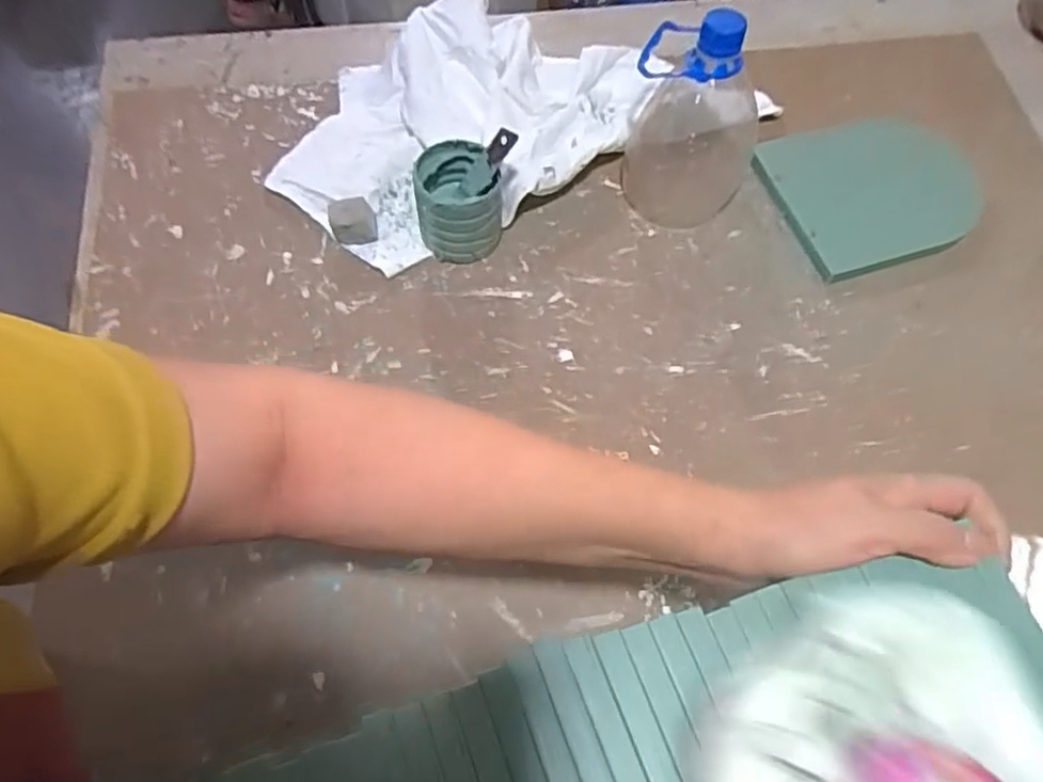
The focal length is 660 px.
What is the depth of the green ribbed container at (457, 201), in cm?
51.2
